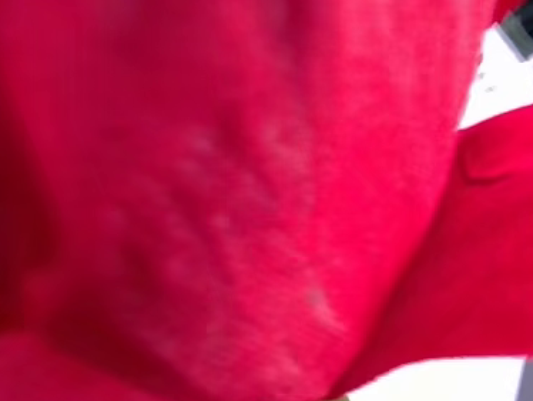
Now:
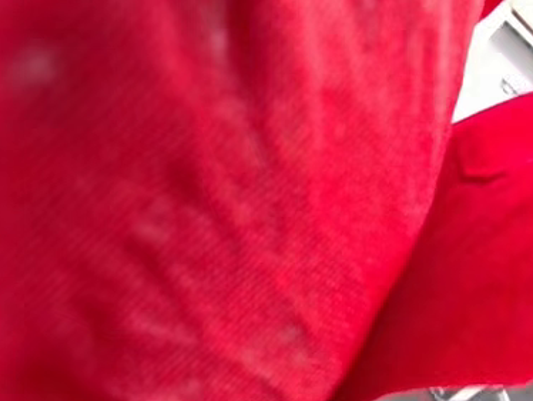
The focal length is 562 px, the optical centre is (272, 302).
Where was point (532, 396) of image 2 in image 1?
out of view
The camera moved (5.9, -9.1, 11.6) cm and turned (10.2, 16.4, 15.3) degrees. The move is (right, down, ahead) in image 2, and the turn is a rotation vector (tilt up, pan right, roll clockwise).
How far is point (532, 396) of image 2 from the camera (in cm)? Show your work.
Same point in image 1: out of view, so can't triangulate
Estimated depth ≈ 404.0 cm
